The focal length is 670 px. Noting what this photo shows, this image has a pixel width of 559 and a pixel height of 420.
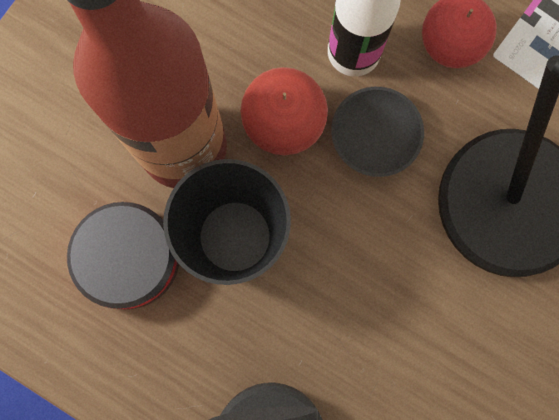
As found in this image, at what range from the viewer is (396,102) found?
1.888ft

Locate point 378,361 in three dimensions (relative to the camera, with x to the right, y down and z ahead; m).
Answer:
(0.082, 0.125, 0.550)

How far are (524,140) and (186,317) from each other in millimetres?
299

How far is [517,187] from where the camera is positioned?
1.708 ft

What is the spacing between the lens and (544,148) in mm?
562

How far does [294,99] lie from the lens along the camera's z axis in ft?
1.704

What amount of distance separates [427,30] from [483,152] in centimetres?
11.3

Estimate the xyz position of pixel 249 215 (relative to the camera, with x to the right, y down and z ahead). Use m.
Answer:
(-0.026, 0.005, 0.566)

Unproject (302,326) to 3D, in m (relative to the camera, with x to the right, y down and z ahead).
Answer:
(0.019, 0.097, 0.555)

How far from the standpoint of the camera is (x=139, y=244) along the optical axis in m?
0.531

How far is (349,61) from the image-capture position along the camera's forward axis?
560mm

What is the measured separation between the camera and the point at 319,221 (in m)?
0.569

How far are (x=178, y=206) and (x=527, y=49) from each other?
34.5 cm

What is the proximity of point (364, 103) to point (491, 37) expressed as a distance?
0.386 ft

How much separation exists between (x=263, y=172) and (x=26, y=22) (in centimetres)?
27.8

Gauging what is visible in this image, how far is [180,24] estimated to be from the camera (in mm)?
386

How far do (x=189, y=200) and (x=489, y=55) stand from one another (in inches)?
11.88

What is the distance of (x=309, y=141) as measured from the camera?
53.7cm
